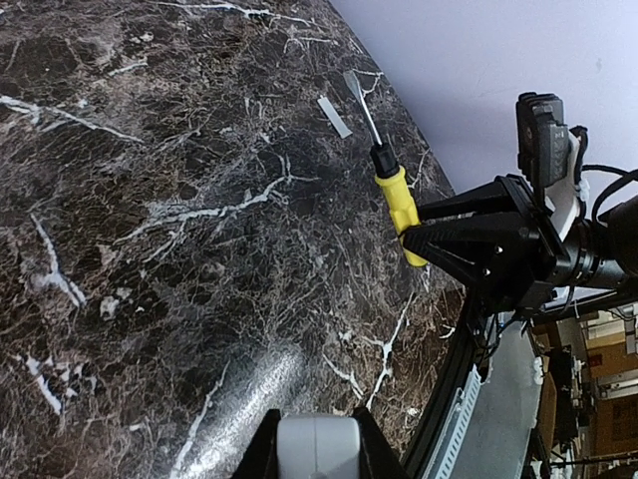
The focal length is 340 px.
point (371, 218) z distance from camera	17 in.
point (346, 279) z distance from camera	14 in.
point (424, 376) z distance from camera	16 in.
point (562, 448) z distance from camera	106 in.
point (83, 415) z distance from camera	6 in.
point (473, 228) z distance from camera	8 in.
